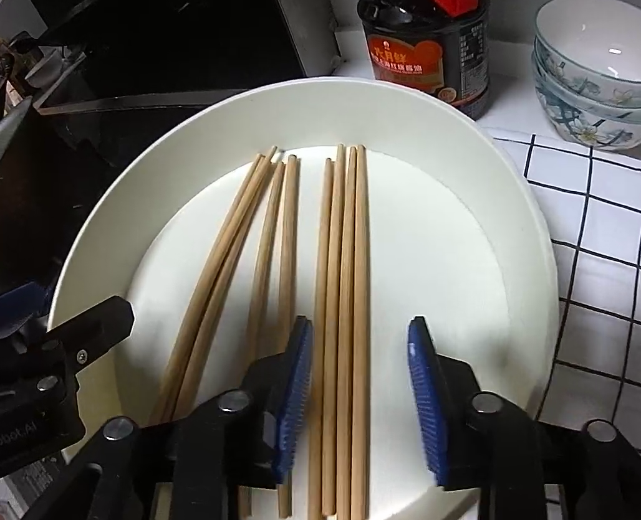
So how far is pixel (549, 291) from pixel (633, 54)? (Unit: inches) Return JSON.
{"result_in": 8.2}
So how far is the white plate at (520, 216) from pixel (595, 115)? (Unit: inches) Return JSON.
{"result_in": 4.6}
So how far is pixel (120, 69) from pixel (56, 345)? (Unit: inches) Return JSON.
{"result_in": 19.7}
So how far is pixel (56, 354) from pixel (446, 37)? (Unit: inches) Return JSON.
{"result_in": 10.9}
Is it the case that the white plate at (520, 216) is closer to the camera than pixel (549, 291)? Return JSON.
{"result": false}
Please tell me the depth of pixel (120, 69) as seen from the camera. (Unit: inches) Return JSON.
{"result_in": 17.9}
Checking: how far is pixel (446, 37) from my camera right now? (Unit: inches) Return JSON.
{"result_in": 8.6}
